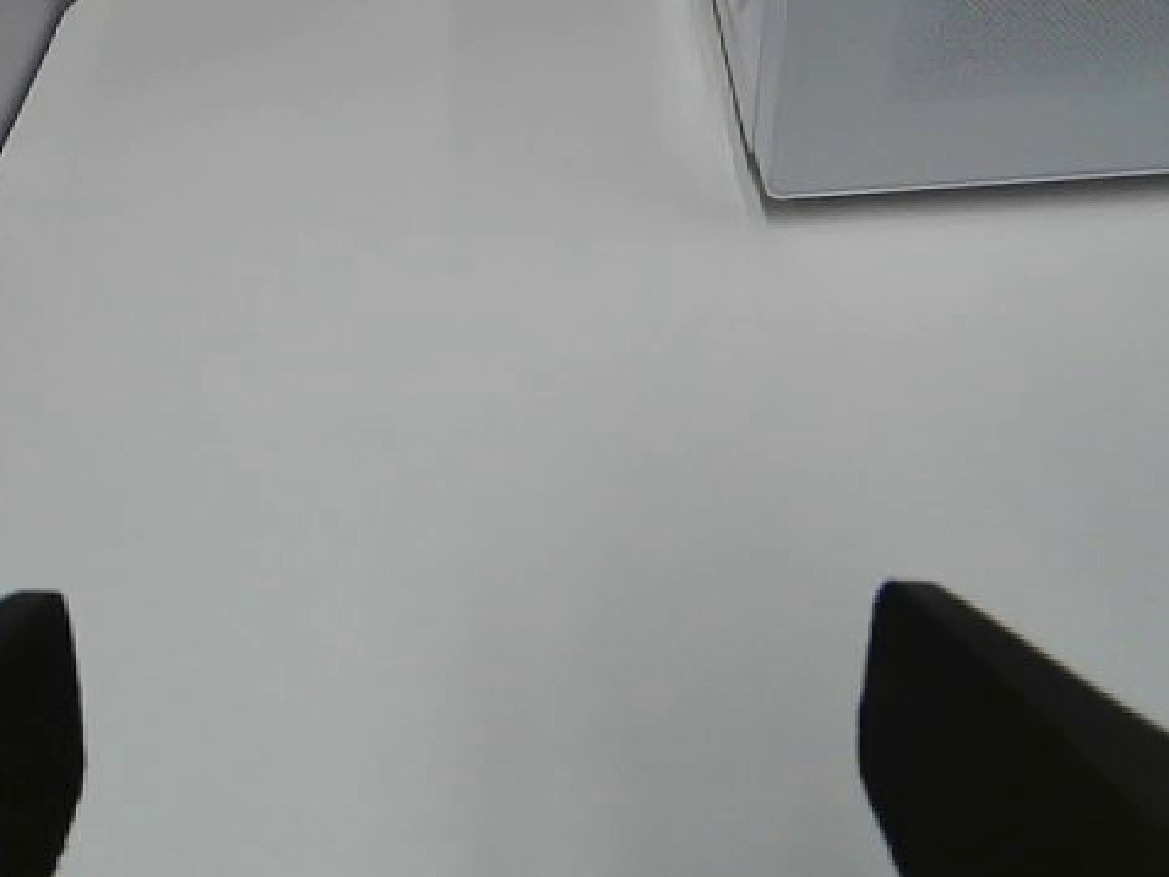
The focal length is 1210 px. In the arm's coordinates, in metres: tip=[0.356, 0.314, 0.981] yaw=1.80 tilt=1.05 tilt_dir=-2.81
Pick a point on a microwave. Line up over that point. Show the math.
Microwave: at (991, 23)
Spot straight below the gripper: below the picture
Error right in the picture ≈ 0.160 m
Error up in the picture ≈ 0.311 m
Picture right, in the arm's axes = (cos(yaw), sin(yaw)) = (cos(1.80), sin(1.80)) = (-0.227, 0.974)
Picture up, in the arm's axes = (-sin(yaw), cos(yaw)) = (-0.974, -0.227)
Move = error right × picture right + error up × picture up = 0.160 × (-0.227, 0.974) + 0.311 × (-0.974, -0.227) = (-0.339, 0.085) m
Goal = tip + move = (0.356, 0.314) + (-0.339, 0.085) = (0.017, 0.399) m
Length of the move = √((-0.339)² + 0.085²) = 0.349 m
Already lined up (within 0.02 m)? 0.349 ≥ 0.02, so no
